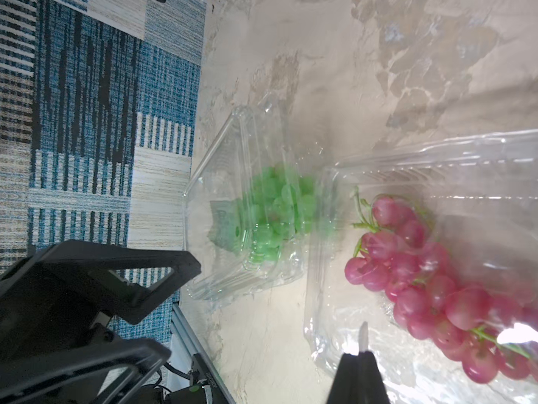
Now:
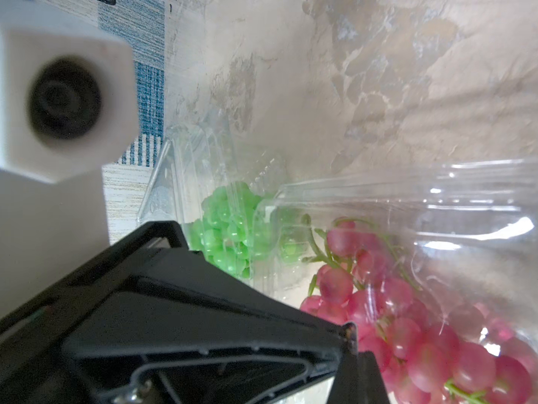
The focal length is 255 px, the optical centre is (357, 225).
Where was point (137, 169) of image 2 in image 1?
[168, 156]
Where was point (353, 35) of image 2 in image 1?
[400, 37]
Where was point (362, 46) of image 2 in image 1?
[407, 47]
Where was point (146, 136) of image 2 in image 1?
[178, 125]
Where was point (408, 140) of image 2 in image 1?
[447, 129]
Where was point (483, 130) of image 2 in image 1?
[517, 120]
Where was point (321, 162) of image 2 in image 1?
[361, 148]
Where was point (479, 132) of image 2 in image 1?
[513, 122]
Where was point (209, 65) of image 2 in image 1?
[250, 61]
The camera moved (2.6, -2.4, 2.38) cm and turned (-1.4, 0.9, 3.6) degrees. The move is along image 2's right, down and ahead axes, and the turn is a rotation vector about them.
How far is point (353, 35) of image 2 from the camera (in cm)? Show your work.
Same point in image 1: (400, 37)
Lens distortion: small, but non-square pixels can throw off triangulation
Depth by eye ≈ 18.8 cm
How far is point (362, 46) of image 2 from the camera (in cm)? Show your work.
Same point in image 1: (407, 47)
Lens distortion: small, but non-square pixels can throw off triangulation
Depth by eye ≈ 18.3 cm
